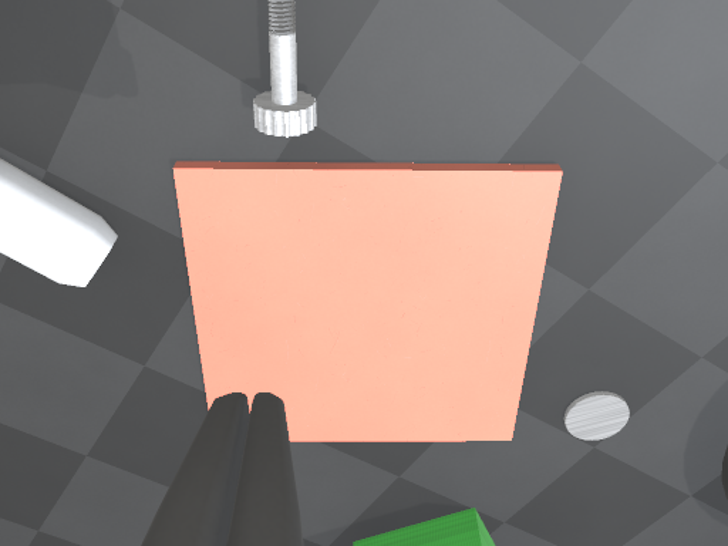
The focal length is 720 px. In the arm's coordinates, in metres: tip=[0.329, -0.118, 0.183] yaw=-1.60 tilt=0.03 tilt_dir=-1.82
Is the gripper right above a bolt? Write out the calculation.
Bolt: pixel (283, 100)
Where the gripper would land: (294, 145)
Error right in the picture ≈ 0.000 m
Error up in the picture ≈ 0.016 m
Picture right, in the arm's axes = (cos(yaw), sin(yaw)) = (cos(-1.60), sin(-1.60)) = (-0.029, -1.000)
Picture up, in the arm's axes = (-sin(yaw), cos(yaw)) = (1.000, -0.029)
Move = error right × picture right + error up × picture up = 0.000 × (-0.029, -1.000) + 0.016 × (1.000, -0.029) = (0.016, 0.000) m
Goal = tip + move = (0.329, -0.118) + (0.016, 0.000) = (0.345, -0.118) m
Length of the move = √(0.016² + 0.000²) = 0.016 m
Lined up (within 0.02 m)? 0.016 < 0.02, so yes
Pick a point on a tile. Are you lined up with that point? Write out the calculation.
Tile: pixel (368, 290)
Where the gripper would land: (294, 145)
Error right in the picture ≈ 0.017 m
Error up in the picture ≈ -0.042 m
Picture right, in the arm's axes = (cos(yaw), sin(yaw)) = (cos(-1.60), sin(-1.60)) = (-0.029, -1.000)
Picture up, in the arm's axes = (-sin(yaw), cos(yaw)) = (1.000, -0.029)
Move = error right × picture right + error up × picture up = 0.017 × (-0.029, -1.000) + (-0.042) × (1.000, -0.029) = (-0.042, -0.016) m
Goal = tip + move = (0.329, -0.118) + (-0.042, -0.016) = (0.287, -0.134) m
Length of the move = √((-0.042)² + (-0.016)²) = 0.045 m
Lined up (within 0.02 m)? 0.045 ≥ 0.02, so no
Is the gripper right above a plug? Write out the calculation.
Plug: pixel (50, 229)
Where the gripper would land: (294, 145)
Error right in the picture ≈ -0.061 m
Error up in the picture ≈ -0.015 m
Picture right, in the arm's axes = (cos(yaw), sin(yaw)) = (cos(-1.60), sin(-1.60)) = (-0.029, -1.000)
Picture up, in the arm's axes = (-sin(yaw), cos(yaw)) = (1.000, -0.029)
Move = error right × picture right + error up × picture up = -0.061 × (-0.029, -1.000) + (-0.015) × (1.000, -0.029) = (-0.013, 0.061) m
Goal = tip + move = (0.329, -0.118) + (-0.013, 0.061) = (0.316, -0.057) m
Length of the move = √((-0.013)² + 0.061²) = 0.062 m
Lined up (within 0.02 m)? 0.062 ≥ 0.02, so no
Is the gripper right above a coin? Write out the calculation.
Coin: pixel (596, 415)
Where the gripper would land: (294, 145)
Error right in the picture ≈ 0.089 m
Error up in the picture ≈ -0.095 m
Picture right, in the arm's axes = (cos(yaw), sin(yaw)) = (cos(-1.60), sin(-1.60)) = (-0.029, -1.000)
Picture up, in the arm's axes = (-sin(yaw), cos(yaw)) = (1.000, -0.029)
Move = error right × picture right + error up × picture up = 0.089 × (-0.029, -1.000) + (-0.095) × (1.000, -0.029) = (-0.098, -0.086) m
Goal = tip + move = (0.329, -0.118) + (-0.098, -0.086) = (0.231, -0.204) m
Length of the move = √((-0.098)² + (-0.086)²) = 0.130 m
Lined up (within 0.02 m)? 0.130 ≥ 0.02, so no
